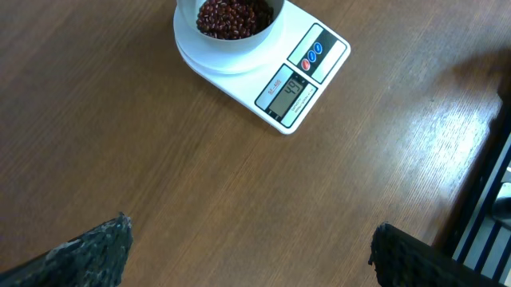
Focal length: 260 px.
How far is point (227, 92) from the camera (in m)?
0.326
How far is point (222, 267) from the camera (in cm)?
30.8
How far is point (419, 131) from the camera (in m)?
0.339
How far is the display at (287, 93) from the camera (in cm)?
34.2
